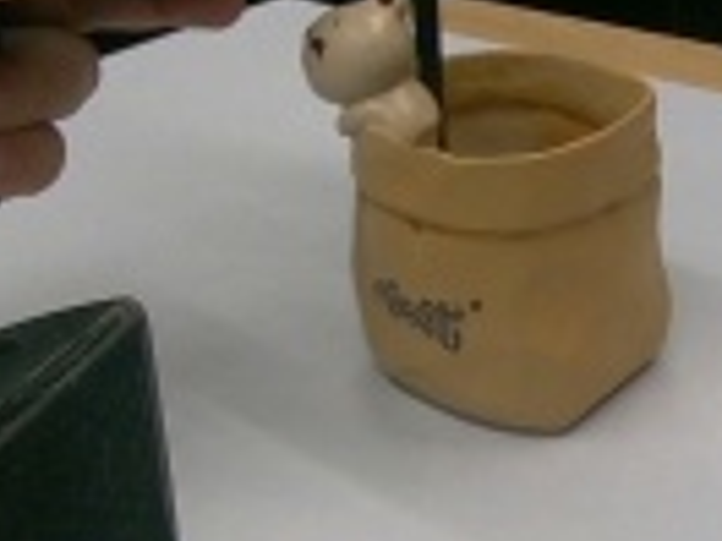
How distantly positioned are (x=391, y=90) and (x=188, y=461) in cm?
10.7

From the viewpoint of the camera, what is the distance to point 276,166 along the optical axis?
478 mm

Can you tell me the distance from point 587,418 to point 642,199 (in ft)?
0.196

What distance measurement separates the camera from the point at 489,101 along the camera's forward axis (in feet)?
1.062

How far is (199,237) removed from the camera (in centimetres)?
43.2

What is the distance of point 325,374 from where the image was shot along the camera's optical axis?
342 millimetres

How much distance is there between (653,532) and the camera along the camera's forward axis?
0.852 ft

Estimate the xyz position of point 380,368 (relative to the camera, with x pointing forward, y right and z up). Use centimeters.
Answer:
(34.1, 0.7, -2.8)

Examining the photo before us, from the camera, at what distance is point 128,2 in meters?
0.310

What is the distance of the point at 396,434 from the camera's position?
0.312 metres

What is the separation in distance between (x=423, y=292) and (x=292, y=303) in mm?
96

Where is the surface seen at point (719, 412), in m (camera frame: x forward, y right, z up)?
(0.293, 0.091, -0.037)

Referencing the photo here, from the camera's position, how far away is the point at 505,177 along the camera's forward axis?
0.264 m

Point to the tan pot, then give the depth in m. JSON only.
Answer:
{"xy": [505, 237], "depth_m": 0.272}
